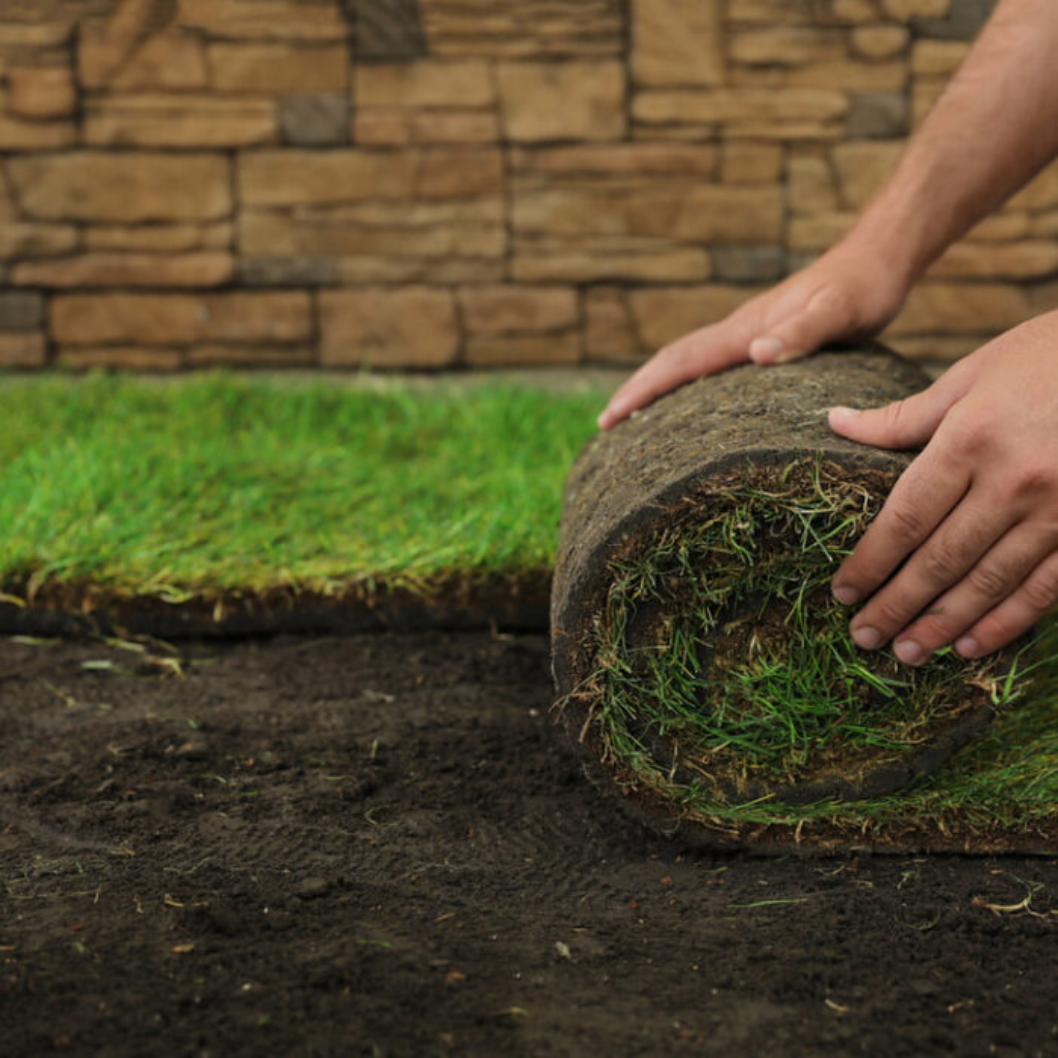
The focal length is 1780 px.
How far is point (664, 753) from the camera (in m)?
0.929
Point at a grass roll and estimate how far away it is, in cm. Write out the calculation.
Position in the image: (747, 609)
Endpoints: (711, 378), (779, 818)
Size in the image = sqrt((779 - 711)**2 + (818 - 378)**2) = 445 px
Actual size ~ 23.0 cm
Distance = focal length * actual size / size in the image = 1780 * 23.0 / 445 = 92.0 cm
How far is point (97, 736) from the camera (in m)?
1.051
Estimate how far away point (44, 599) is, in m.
1.228
